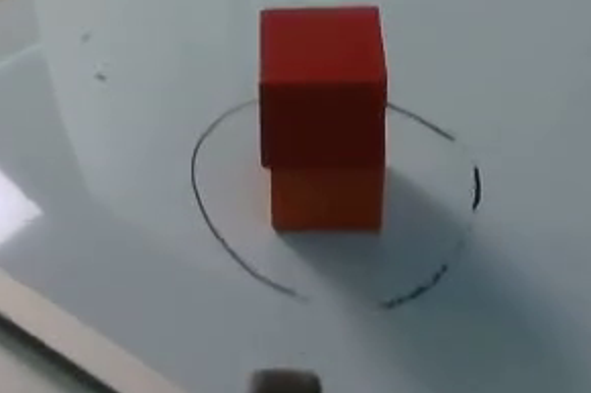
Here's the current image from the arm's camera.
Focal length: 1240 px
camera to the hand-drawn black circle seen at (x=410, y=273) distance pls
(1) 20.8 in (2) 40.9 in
1
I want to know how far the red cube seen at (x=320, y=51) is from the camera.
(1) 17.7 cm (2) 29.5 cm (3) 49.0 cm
3
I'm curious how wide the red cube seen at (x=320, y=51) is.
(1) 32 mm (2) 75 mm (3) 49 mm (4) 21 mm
3
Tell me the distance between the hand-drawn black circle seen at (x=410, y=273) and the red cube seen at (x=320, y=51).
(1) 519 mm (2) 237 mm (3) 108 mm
3
